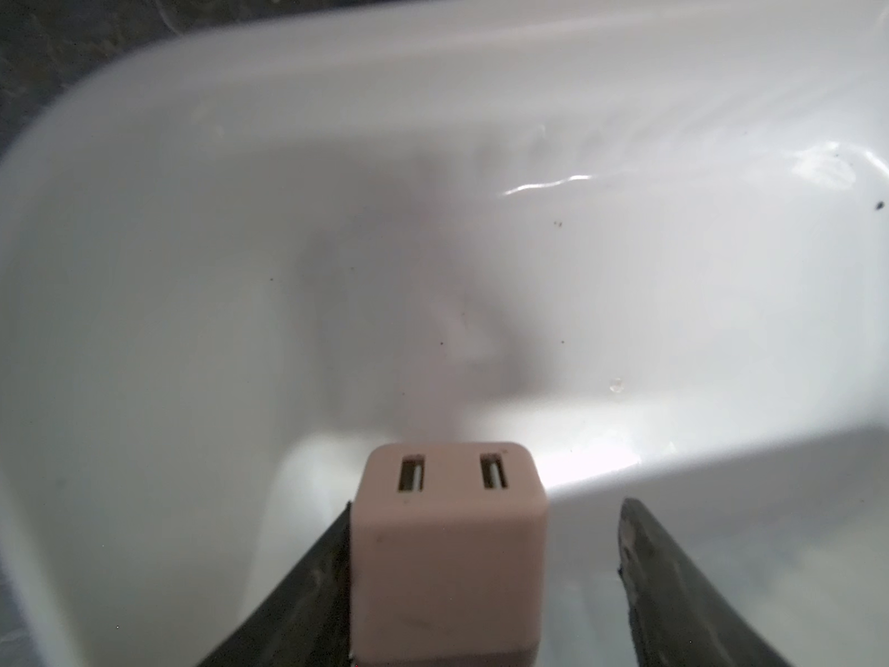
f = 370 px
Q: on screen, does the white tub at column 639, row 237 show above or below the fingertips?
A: above
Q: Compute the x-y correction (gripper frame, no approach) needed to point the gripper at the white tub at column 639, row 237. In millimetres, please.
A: right 49 mm and up 58 mm
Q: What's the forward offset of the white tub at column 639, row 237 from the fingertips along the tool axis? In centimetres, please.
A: approximately 5.5 cm
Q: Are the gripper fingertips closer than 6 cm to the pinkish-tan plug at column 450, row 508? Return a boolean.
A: true
